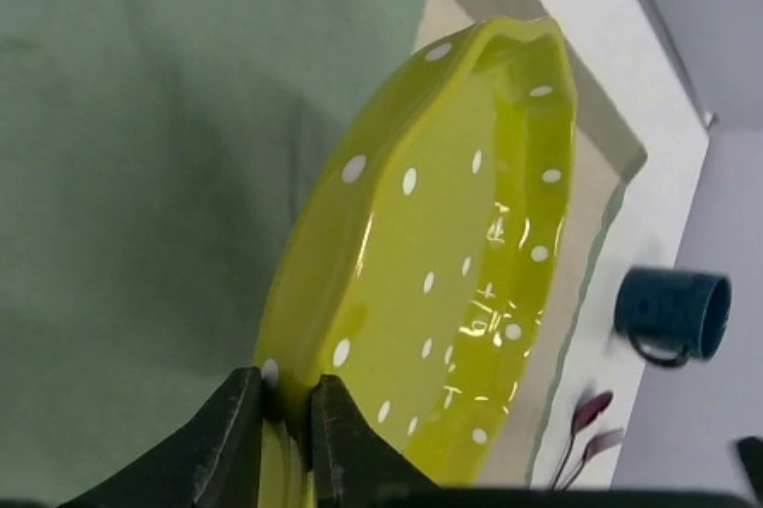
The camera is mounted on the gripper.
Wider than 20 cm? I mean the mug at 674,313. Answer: No
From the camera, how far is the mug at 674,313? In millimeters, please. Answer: 659
